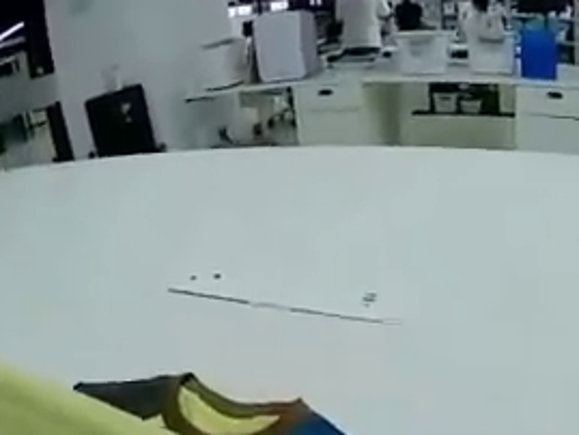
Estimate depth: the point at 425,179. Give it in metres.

0.775 metres

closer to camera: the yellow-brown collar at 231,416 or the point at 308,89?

the yellow-brown collar at 231,416

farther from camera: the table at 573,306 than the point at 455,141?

no

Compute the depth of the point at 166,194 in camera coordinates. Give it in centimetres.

91.3 centimetres

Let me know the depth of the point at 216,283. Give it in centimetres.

55.4 centimetres

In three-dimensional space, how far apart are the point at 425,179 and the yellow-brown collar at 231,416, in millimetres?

568 millimetres

